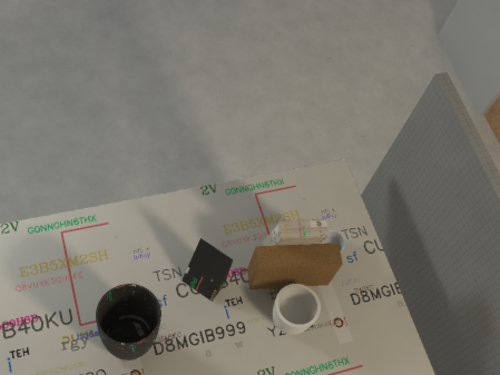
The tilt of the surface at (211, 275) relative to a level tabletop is 69 degrees.
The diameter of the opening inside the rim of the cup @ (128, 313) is 7.6 centimetres.
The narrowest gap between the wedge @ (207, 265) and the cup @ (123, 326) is 8.7 centimetres.
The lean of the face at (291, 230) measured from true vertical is 78 degrees.
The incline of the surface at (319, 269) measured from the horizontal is 88 degrees.
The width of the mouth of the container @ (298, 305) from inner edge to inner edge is 5.7 centimetres.
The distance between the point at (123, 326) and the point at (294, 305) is 25.2 centimetres.
